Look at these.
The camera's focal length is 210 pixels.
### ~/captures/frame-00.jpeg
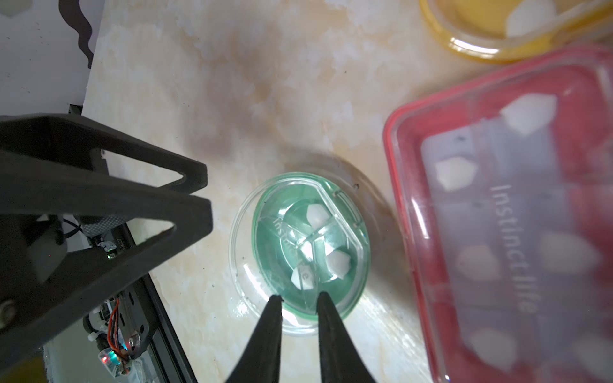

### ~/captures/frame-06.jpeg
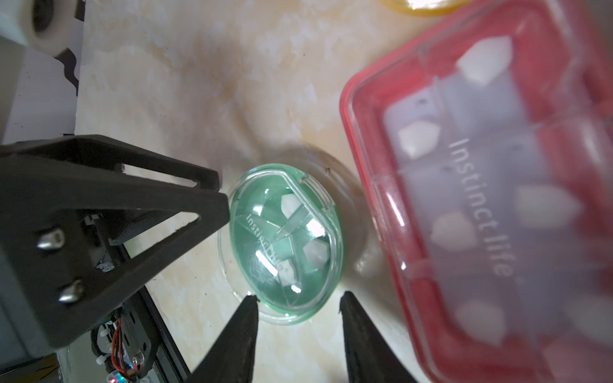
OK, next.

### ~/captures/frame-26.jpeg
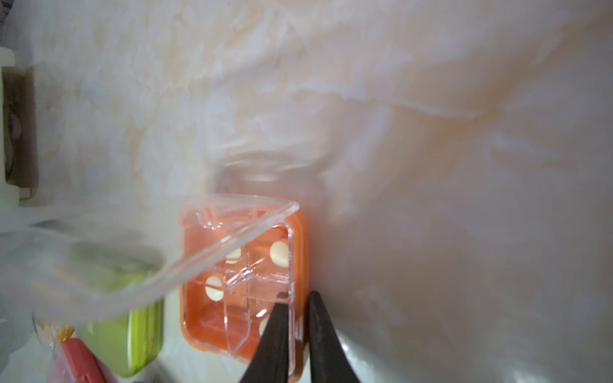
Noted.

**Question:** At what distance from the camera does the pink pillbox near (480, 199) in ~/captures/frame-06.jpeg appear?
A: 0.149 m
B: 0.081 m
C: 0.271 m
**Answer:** B

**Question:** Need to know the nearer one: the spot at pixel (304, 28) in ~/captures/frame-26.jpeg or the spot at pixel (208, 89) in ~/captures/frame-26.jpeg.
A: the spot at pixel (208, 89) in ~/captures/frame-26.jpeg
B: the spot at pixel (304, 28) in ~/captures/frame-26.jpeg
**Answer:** B

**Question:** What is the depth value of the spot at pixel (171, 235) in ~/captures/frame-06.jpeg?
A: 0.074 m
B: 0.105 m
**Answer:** B

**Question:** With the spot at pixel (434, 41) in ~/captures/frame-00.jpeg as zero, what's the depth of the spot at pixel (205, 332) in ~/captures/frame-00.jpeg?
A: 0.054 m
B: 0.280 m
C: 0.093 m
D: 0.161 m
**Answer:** C

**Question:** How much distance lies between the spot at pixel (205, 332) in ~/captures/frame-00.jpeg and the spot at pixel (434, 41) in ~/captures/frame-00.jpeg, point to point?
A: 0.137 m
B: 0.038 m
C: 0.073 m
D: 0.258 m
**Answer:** D

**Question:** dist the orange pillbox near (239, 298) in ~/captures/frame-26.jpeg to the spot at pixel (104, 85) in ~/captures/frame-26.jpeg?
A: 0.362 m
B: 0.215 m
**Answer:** B

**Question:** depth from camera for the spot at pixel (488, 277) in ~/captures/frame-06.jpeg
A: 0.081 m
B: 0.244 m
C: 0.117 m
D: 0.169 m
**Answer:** A

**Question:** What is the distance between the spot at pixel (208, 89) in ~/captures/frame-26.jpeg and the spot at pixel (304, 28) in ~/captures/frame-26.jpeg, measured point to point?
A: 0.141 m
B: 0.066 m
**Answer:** B

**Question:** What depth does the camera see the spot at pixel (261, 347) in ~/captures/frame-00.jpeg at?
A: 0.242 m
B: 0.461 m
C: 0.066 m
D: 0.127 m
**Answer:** C

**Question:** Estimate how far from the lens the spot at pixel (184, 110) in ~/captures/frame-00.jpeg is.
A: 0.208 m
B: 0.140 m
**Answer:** A

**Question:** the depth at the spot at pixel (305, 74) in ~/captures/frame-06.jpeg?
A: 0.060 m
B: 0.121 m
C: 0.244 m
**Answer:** B

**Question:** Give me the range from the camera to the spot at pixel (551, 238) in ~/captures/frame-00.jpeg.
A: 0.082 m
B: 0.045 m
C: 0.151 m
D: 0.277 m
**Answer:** A

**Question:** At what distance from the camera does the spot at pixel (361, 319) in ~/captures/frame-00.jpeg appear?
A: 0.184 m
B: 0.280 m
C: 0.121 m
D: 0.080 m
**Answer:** C

